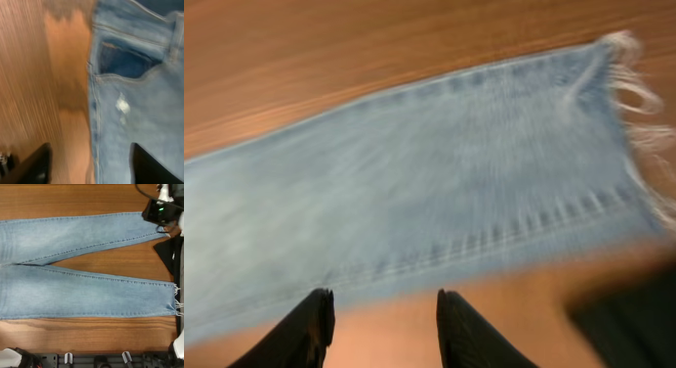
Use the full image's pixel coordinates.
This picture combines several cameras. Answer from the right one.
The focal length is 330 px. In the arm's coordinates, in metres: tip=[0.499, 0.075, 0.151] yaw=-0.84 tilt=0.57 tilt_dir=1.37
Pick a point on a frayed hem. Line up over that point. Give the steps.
Frayed hem: at (644, 102)
Going straight down, the gripper lands at: (463, 233)
Error right in the picture ≈ 0.113 m
Error up in the picture ≈ 0.089 m
Picture right, in the arm's axes = (cos(yaw), sin(yaw)) = (cos(-0.84), sin(-0.84)) = (0.667, -0.745)
Picture up, in the arm's axes = (-sin(yaw), cos(yaw)) = (0.745, 0.667)
Move = error right × picture right + error up × picture up = 0.113 × (0.667, -0.745) + 0.089 × (0.745, 0.667) = (0.142, -0.025) m
Goal = tip + move = (0.499, 0.075) + (0.142, -0.025) = (0.641, 0.050) m
Length of the move = √(0.142² + (-0.025)²) = 0.144 m
Lined up before moving (within 0.02 m)? 0.144 ≥ 0.02, so no
